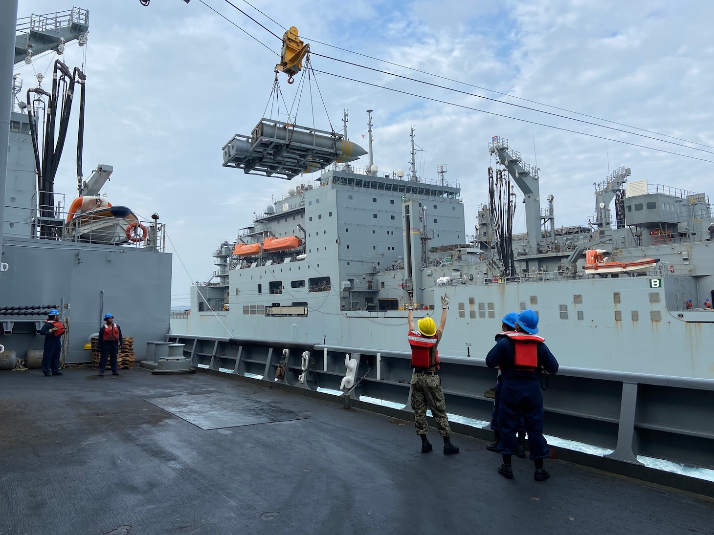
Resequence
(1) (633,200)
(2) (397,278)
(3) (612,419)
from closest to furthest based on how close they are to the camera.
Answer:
(3) (612,419)
(1) (633,200)
(2) (397,278)

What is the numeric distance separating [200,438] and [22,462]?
1.37m

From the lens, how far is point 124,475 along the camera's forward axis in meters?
3.28

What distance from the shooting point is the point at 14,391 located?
682cm

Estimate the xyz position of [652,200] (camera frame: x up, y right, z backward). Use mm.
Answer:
(2929, 12829, -19750)

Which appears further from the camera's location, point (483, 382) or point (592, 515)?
point (483, 382)

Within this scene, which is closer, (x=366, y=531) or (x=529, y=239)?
(x=366, y=531)

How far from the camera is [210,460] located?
3658mm

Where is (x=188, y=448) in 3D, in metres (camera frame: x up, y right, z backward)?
(-1.59, -1.48, -3.99)

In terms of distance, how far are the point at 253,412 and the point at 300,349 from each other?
5.15 feet

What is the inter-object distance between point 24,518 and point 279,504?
1418 millimetres

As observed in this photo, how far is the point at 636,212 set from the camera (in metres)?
20.2

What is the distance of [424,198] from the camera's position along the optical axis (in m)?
29.8

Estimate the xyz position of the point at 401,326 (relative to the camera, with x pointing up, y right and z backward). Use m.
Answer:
(-2.74, 2.05, -21.06)

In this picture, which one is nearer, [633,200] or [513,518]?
[513,518]

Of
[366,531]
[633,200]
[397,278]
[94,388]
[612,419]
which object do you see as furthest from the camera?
[397,278]

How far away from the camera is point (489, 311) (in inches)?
707

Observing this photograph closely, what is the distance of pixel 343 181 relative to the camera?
26844mm

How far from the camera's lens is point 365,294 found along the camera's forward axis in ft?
85.7

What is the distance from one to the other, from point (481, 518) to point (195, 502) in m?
1.74

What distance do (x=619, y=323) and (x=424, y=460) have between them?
44.1 ft

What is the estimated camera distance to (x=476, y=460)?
3.71 m

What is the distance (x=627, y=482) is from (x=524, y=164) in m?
24.5
